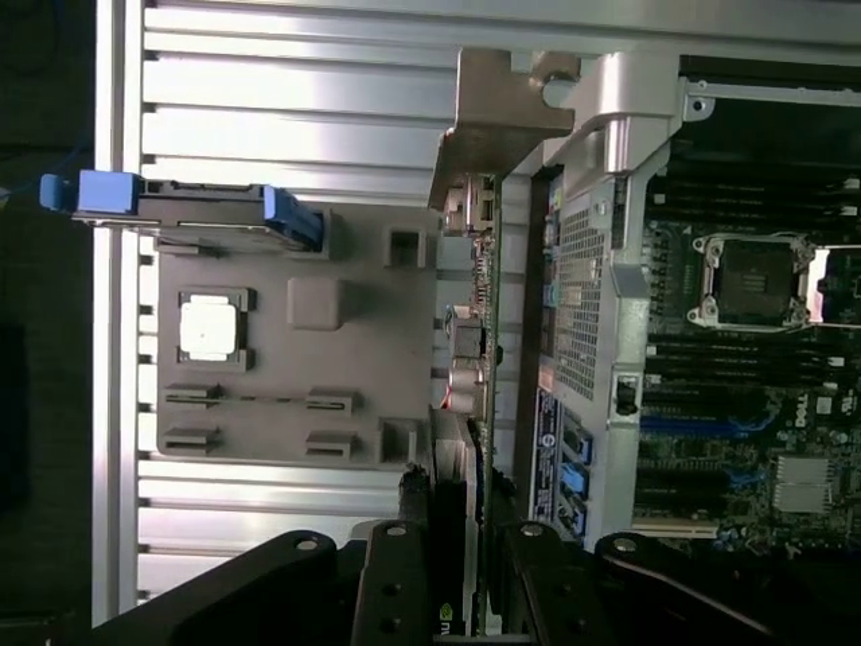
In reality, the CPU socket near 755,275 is 0.081 metres wide.
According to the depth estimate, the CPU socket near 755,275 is 0.410 metres from the camera.
